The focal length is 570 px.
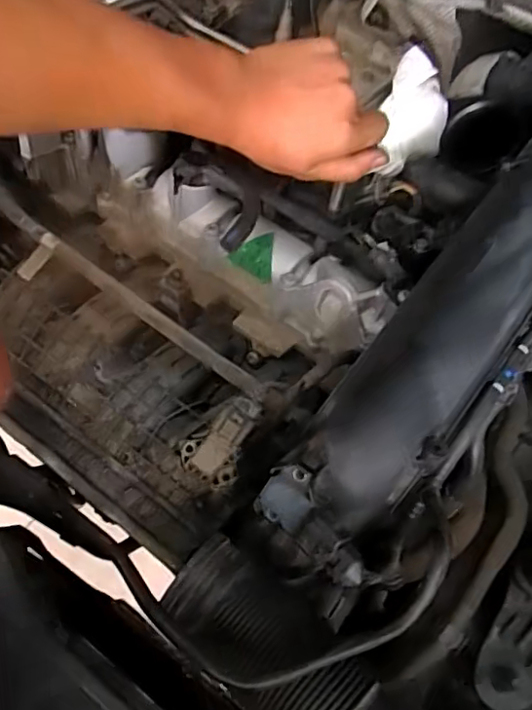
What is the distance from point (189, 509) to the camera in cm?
44.7

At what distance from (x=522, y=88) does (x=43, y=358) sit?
456mm

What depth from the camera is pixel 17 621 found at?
0.329 meters

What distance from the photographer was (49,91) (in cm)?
31.6

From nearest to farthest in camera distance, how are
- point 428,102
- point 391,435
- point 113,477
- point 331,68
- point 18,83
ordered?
point 18,83 → point 391,435 → point 331,68 → point 113,477 → point 428,102

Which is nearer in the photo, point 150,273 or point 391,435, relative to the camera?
point 391,435

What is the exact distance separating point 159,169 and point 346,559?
383 mm

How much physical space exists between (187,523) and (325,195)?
301 mm

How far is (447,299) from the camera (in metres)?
0.384

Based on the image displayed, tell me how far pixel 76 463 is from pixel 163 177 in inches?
10.42

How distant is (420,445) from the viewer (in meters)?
0.369

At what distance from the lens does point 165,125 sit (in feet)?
1.286

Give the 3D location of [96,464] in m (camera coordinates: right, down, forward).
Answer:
(-0.140, 0.091, 0.468)

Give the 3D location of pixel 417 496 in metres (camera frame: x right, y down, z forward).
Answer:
(0.104, 0.098, 0.392)

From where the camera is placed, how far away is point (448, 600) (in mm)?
437

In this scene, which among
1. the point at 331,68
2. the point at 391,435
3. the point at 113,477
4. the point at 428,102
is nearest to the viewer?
the point at 391,435

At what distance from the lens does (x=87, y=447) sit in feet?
1.550

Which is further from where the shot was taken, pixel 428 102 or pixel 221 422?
pixel 428 102

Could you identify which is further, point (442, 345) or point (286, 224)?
point (286, 224)

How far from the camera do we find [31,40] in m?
0.295

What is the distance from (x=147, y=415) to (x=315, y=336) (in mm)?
157

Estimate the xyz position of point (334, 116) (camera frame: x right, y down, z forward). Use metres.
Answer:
(0.048, -0.166, 0.413)

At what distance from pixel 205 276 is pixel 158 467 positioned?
18.2 centimetres
